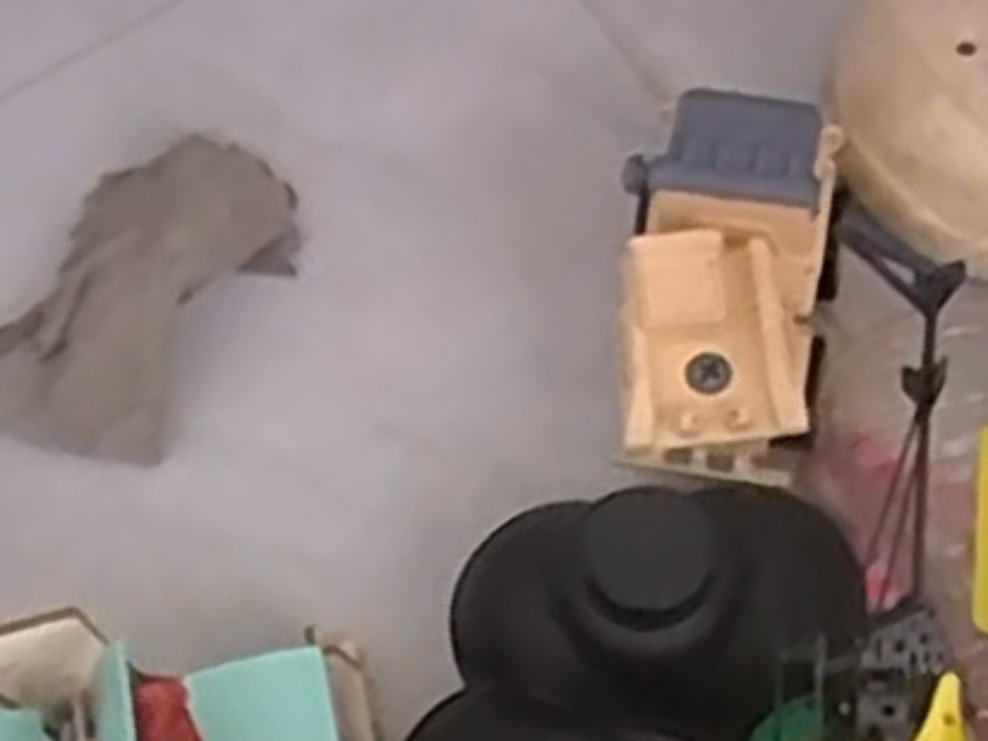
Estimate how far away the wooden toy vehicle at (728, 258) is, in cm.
48.2
